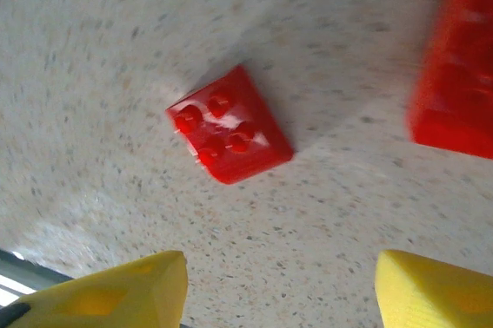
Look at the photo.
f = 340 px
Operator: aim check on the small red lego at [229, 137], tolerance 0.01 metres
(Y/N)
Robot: N
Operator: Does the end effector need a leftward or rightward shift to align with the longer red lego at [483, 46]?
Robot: I'd say right.
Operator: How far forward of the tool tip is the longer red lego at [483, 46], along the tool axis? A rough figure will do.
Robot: I'd say 3 centimetres.
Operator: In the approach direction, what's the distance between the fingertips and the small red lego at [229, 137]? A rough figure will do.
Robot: That'd be 5 centimetres.
